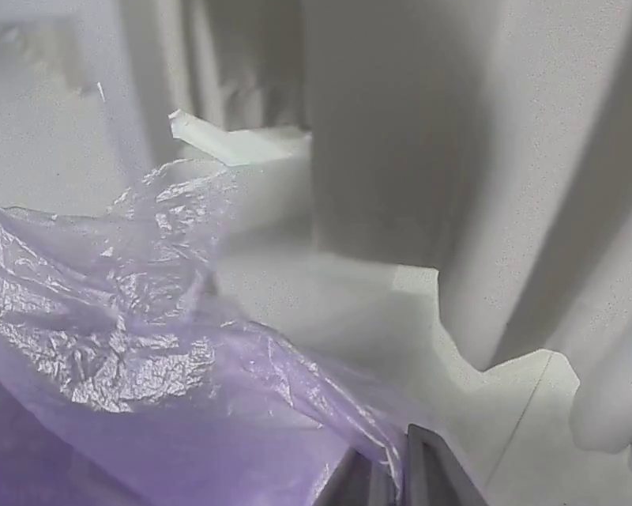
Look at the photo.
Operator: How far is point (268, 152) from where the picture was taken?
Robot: 71.1 centimetres
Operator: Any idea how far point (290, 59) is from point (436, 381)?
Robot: 51.2 centimetres
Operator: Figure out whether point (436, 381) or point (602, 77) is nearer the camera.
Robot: point (602, 77)
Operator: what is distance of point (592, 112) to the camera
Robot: 17.8 centimetres
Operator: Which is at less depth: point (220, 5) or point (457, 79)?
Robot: point (457, 79)
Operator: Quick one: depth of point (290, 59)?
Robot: 60.7 centimetres
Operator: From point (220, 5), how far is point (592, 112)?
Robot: 54.7 centimetres
